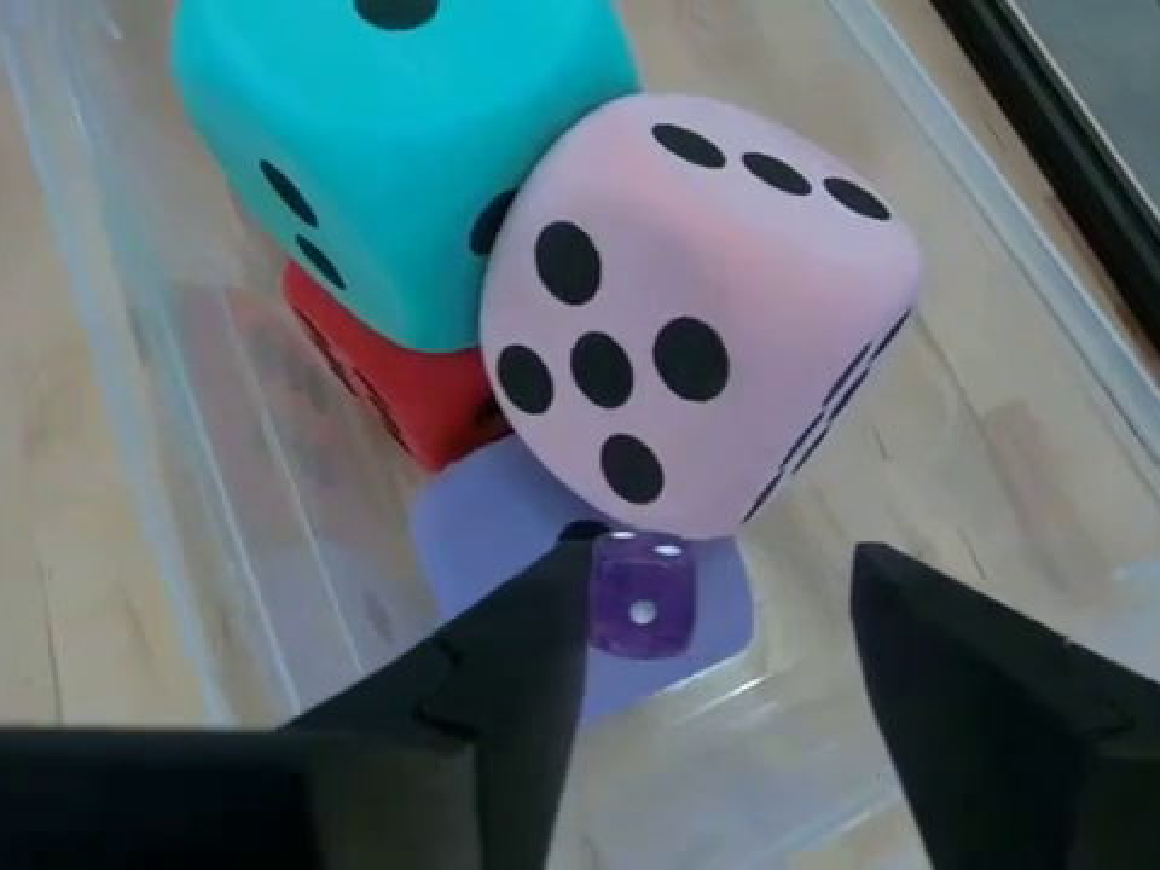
the depth move for the pink die @ (704, 269) to reach the red die @ (424, 390), relative to the camera, is farther
Horizontally in the image, the pink die @ (704, 269) is, relative to the red die @ (424, 390), to the right.
